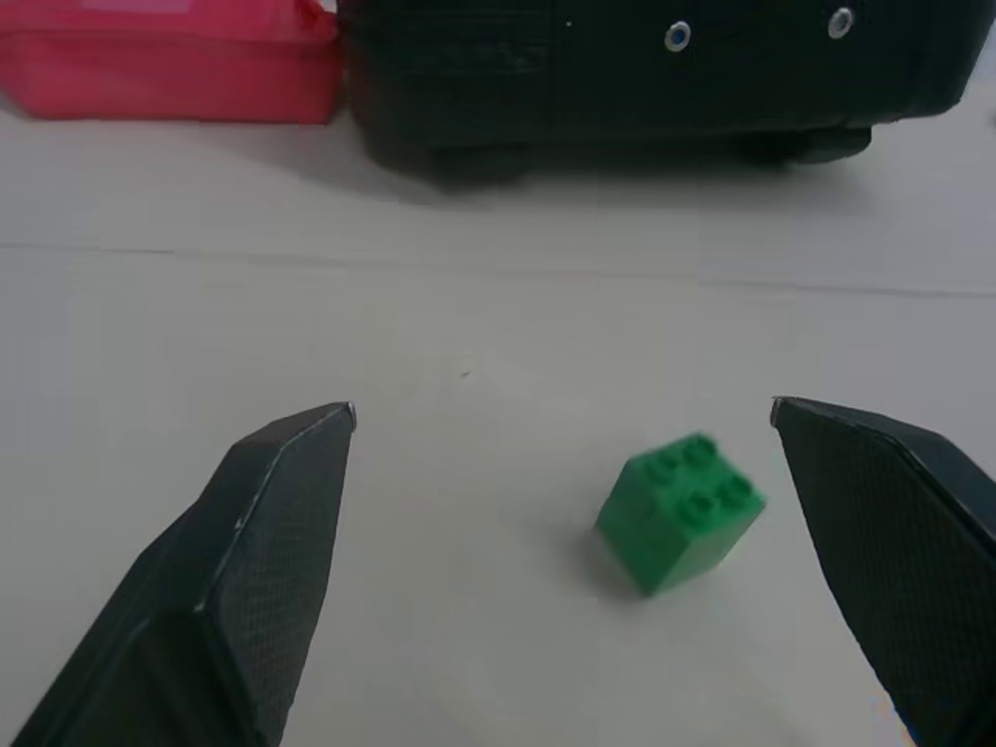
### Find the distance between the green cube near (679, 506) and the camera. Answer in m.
0.158 metres, roughly.

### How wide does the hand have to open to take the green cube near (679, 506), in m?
Something like 0.041 metres.

